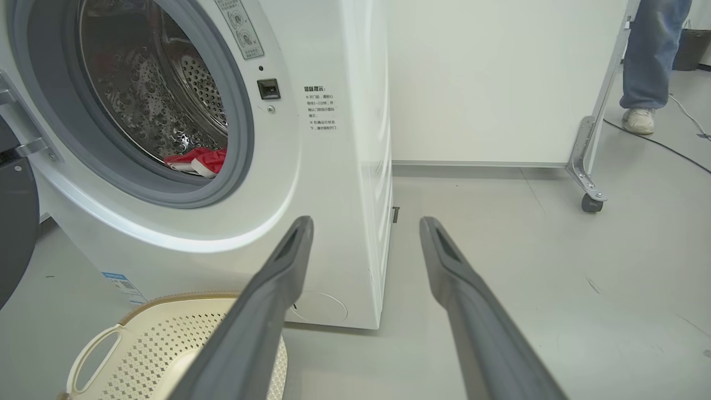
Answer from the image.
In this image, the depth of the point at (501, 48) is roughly 68.5 centimeters.
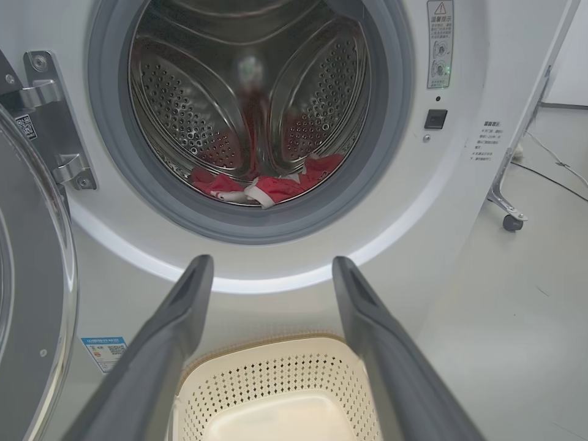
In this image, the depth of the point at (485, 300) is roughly 73.9 centimeters.
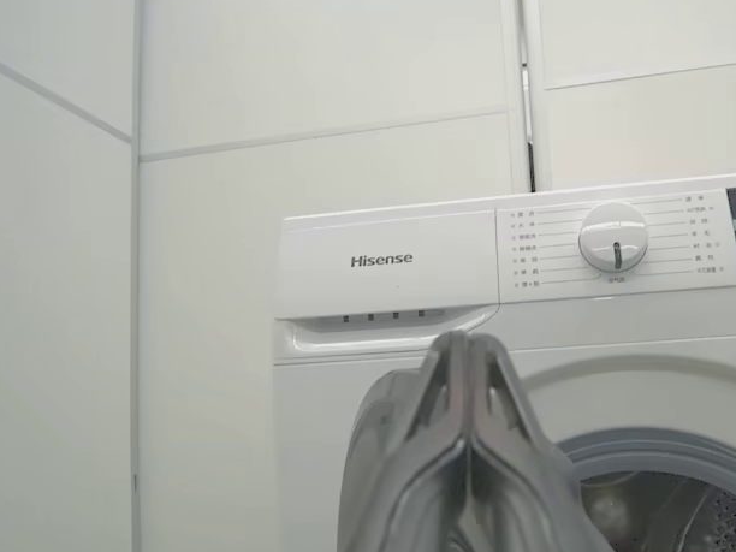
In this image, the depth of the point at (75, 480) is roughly 106.3 centimeters.
